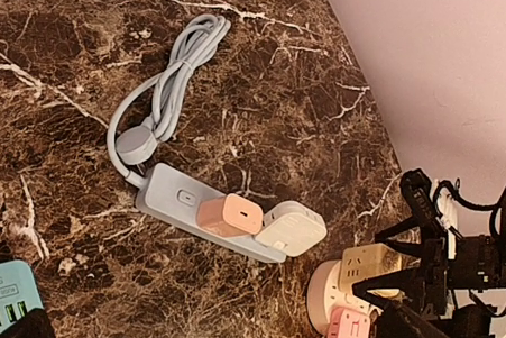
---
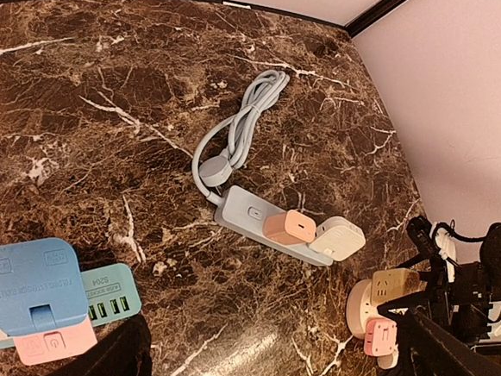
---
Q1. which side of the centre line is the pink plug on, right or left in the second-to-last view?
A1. right

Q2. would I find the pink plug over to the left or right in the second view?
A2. right

